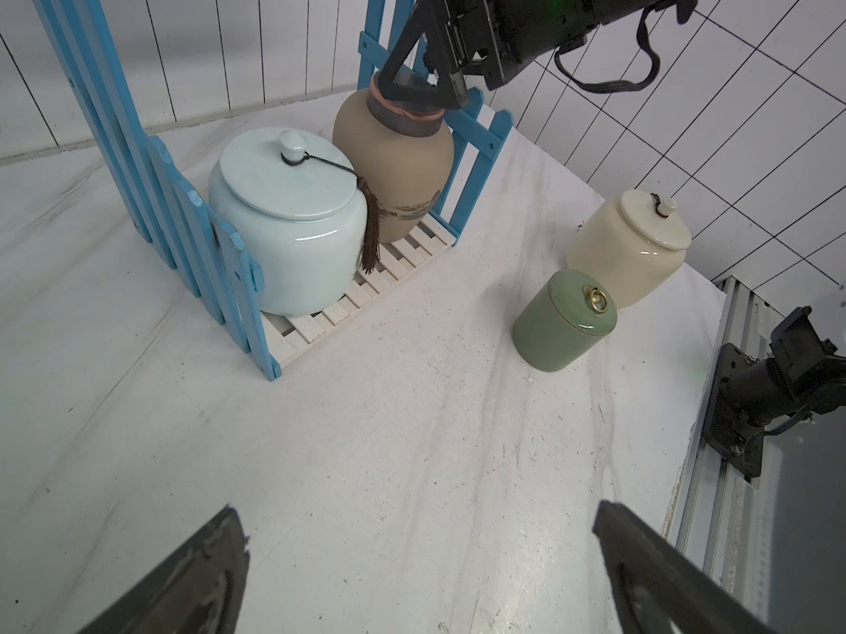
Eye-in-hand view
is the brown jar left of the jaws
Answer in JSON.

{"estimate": true}

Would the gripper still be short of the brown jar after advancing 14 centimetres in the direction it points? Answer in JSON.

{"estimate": true}

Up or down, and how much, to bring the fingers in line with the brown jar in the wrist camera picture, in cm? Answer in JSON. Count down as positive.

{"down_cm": -7.8}

